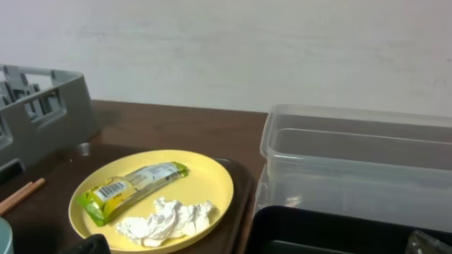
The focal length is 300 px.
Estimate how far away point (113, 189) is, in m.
0.34
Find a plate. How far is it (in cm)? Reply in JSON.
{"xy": [208, 185], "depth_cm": 39.0}
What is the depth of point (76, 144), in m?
0.48
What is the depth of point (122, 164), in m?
0.40
